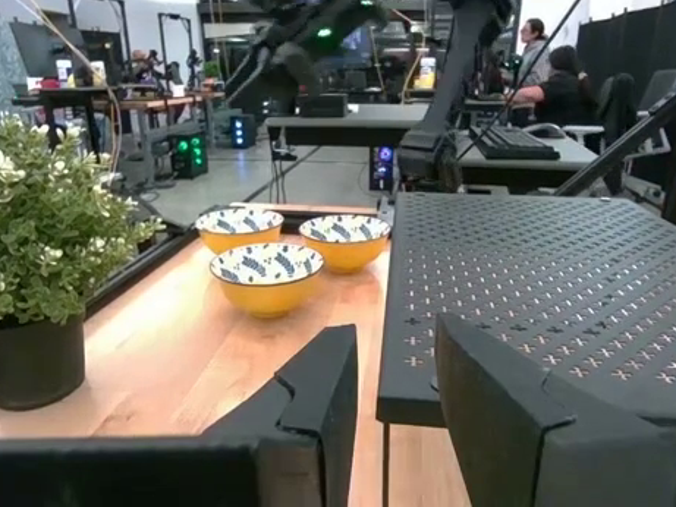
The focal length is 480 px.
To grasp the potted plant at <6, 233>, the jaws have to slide left.
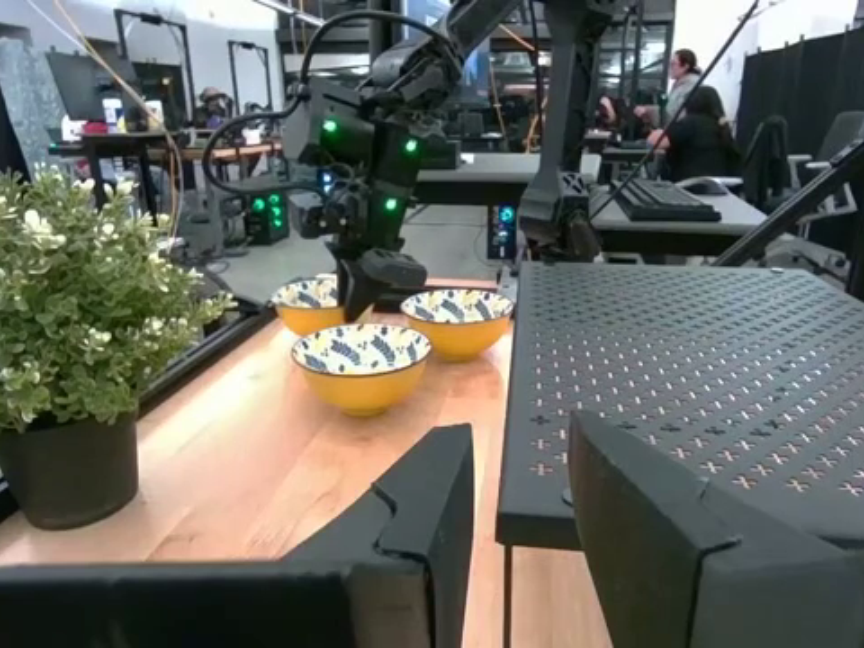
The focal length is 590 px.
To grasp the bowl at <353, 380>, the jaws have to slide left.
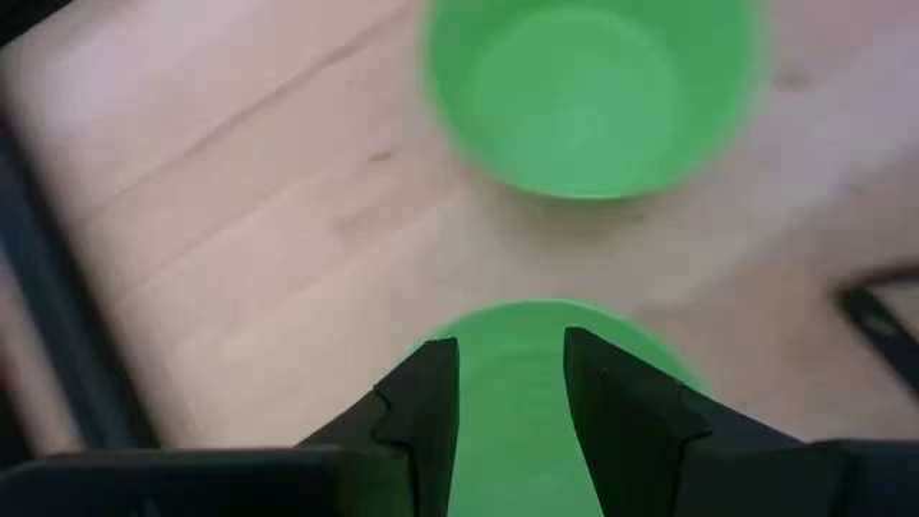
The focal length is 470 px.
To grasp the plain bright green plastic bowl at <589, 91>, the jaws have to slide right.
